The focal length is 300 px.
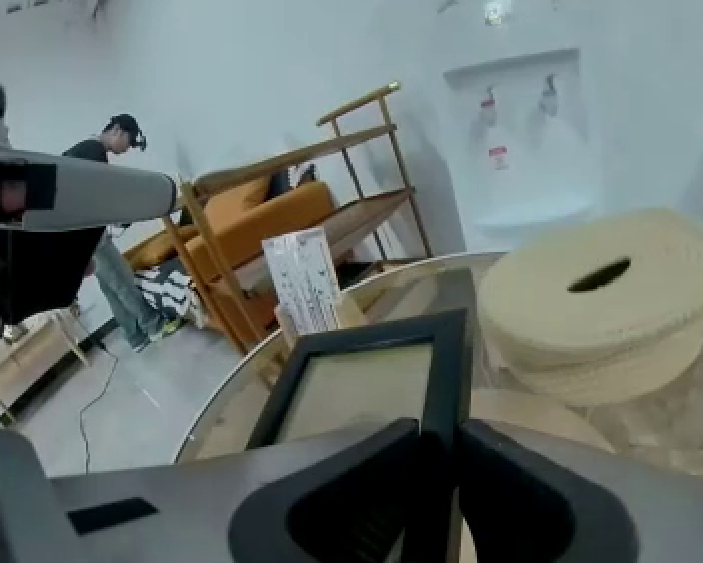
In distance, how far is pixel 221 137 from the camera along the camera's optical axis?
1645 millimetres

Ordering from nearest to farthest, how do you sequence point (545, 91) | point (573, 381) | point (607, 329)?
point (607, 329) → point (573, 381) → point (545, 91)

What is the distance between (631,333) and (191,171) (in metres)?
2.423

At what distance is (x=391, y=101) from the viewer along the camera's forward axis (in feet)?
3.179

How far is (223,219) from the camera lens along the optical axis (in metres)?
1.444

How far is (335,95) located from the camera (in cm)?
108.8

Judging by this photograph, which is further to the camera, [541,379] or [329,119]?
[329,119]

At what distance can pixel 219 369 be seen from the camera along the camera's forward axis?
1.395 meters

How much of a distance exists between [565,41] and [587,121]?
14.5 centimetres

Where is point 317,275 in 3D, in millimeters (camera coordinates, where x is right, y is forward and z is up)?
(-40, 360, 7)

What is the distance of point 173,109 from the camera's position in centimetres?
185.3

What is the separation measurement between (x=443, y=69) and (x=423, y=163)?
1.930 feet

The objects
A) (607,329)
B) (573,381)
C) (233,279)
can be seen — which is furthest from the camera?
(233,279)

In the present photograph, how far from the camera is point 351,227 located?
2.874 ft

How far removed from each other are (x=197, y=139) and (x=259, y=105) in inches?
27.75

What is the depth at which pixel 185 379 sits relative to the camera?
143.4cm

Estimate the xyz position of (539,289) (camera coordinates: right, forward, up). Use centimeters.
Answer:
(13.7, 19.5, -0.7)

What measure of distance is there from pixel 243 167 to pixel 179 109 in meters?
1.776

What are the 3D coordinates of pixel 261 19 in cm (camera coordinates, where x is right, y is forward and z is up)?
(-46.2, 110.0, 111.7)

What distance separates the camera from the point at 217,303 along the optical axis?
902 mm

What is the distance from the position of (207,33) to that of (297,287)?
178.2 centimetres

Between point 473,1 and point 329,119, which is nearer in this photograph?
point 473,1

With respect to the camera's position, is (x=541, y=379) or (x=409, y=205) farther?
(x=409, y=205)
